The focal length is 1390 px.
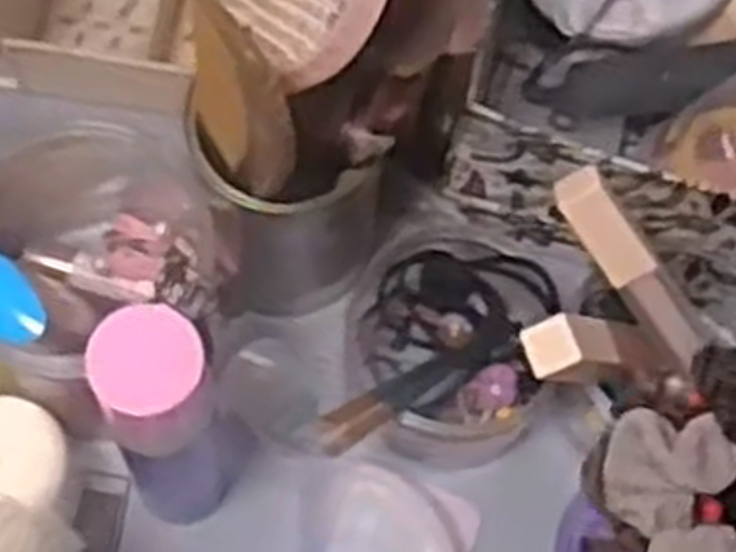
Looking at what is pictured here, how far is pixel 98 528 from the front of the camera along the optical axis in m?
0.55

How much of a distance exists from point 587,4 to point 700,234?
0.328 feet

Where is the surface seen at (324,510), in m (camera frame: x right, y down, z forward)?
(-0.017, 0.093, 0.550)

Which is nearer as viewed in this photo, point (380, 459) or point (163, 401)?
point (163, 401)

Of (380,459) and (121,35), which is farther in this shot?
(121,35)

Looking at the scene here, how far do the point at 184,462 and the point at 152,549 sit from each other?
3.6cm

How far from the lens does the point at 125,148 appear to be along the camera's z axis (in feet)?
1.77

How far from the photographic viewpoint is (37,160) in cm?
53.5

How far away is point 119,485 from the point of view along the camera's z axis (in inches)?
21.68

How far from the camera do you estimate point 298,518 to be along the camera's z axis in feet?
1.80

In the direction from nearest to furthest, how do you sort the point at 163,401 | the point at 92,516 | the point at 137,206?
the point at 163,401 < the point at 92,516 < the point at 137,206

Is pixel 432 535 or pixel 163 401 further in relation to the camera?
pixel 432 535

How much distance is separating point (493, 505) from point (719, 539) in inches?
7.28

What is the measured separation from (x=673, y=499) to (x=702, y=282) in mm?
213

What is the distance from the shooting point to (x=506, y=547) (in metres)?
0.55

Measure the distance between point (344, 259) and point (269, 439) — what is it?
8.0cm

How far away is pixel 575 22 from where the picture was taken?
556 millimetres

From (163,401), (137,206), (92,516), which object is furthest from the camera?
(137,206)

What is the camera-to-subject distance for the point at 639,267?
0.52 m

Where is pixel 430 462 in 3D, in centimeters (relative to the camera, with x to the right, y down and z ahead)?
(2.5, 7.5, 56.0)

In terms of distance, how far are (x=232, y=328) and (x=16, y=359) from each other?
9.5cm

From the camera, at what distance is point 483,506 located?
0.55m

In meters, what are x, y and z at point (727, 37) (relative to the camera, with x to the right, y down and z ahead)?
(0.146, -0.097, 0.583)
